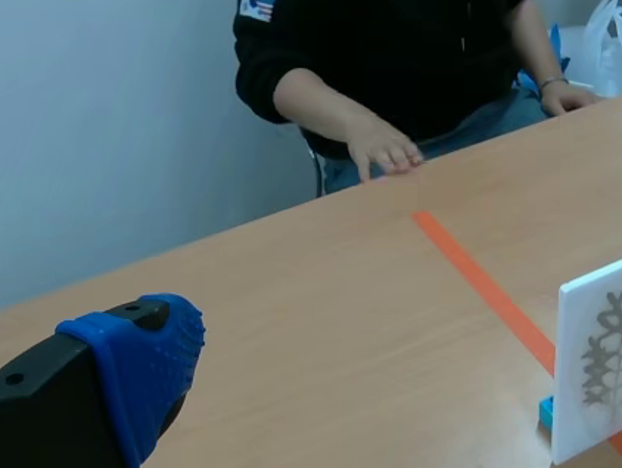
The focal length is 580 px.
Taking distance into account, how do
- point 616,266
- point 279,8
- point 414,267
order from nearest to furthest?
point 616,266
point 414,267
point 279,8

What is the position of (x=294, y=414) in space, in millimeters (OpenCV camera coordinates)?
(-13, 138, 436)

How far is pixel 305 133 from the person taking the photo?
3.579 feet

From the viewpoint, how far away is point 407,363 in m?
0.45

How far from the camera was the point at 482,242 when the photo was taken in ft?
1.81

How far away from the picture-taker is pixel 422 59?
96.2 cm

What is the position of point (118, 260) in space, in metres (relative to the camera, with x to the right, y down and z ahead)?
(-0.330, 0.049, 1.042)

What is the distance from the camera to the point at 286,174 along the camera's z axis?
1.18m

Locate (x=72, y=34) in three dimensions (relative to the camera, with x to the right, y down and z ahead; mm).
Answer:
(-333, -278, 886)

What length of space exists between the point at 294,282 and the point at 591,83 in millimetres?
1701

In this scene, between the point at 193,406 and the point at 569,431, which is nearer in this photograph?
the point at 569,431

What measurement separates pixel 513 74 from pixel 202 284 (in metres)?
0.78

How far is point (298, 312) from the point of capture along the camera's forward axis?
0.53m

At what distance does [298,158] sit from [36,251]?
496 millimetres

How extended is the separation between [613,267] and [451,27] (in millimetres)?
771

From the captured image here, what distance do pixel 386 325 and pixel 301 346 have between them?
75 mm

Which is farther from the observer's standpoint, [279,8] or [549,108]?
[549,108]

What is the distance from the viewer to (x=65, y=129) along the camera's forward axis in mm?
923

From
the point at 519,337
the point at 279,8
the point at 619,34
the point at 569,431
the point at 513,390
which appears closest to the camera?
the point at 569,431

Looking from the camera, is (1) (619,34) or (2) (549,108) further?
(1) (619,34)

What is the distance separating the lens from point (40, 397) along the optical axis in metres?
0.08

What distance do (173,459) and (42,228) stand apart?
633mm

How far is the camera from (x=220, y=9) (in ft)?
3.25
